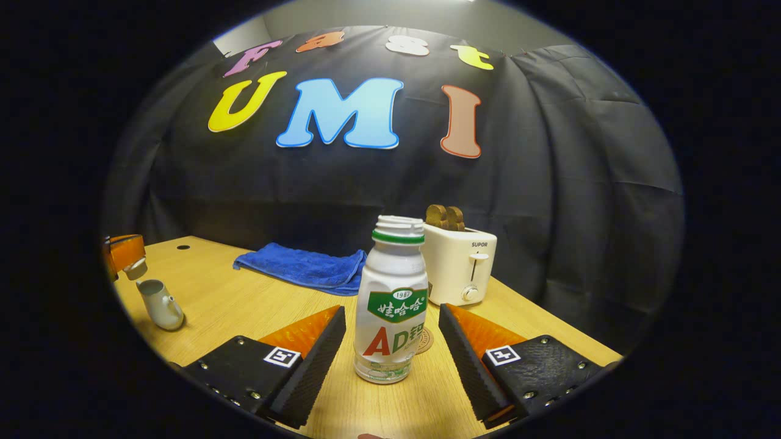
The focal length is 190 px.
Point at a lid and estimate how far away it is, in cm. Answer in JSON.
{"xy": [399, 229], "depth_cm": 11.8}
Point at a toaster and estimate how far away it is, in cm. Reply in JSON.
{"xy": [459, 252], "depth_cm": 29.5}
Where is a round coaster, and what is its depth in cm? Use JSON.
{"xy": [427, 340], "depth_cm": 22.2}
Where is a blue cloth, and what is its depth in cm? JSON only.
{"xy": [321, 272], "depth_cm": 37.6}
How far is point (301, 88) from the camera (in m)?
0.403
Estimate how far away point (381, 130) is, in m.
0.442
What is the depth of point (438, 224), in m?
0.373
